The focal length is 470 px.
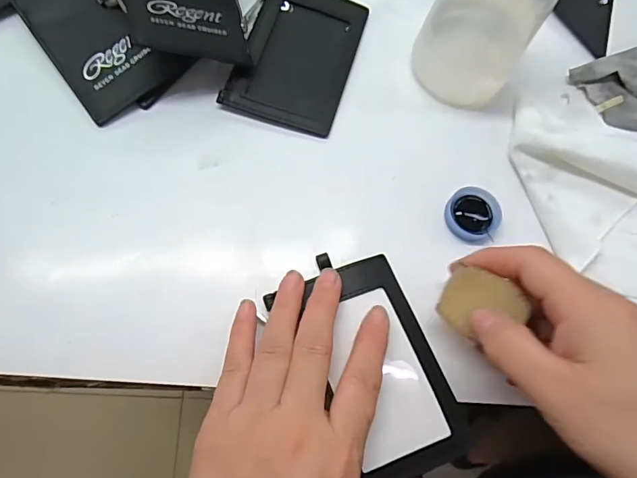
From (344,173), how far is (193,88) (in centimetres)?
11.3

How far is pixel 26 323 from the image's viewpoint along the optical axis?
48.0 cm

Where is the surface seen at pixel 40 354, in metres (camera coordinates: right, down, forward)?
(-0.302, 0.125, 0.497)

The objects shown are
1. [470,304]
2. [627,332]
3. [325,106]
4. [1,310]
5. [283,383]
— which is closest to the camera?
[627,332]

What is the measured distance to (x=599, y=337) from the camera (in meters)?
0.18

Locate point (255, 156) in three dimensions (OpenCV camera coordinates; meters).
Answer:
(-0.039, -0.051, 0.285)

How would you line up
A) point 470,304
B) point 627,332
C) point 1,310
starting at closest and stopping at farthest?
1. point 627,332
2. point 470,304
3. point 1,310

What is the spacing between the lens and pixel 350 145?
0.29m

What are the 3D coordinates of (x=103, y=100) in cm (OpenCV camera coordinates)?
(-13.5, -8.7, 28.5)

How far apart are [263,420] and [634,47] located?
0.34m

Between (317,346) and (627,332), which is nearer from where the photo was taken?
(627,332)

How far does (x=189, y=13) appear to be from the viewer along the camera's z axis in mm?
280

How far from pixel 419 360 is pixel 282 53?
21.1 cm

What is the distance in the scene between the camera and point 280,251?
0.27 metres

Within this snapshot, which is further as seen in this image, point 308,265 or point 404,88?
point 404,88

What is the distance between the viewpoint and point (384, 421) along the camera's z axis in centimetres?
23.4

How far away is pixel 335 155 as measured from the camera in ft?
0.95

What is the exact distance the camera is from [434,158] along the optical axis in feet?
0.97

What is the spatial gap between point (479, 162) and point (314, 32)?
14.1cm

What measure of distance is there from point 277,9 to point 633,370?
0.937 ft

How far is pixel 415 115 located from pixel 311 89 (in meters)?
0.07

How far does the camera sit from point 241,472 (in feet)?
0.63
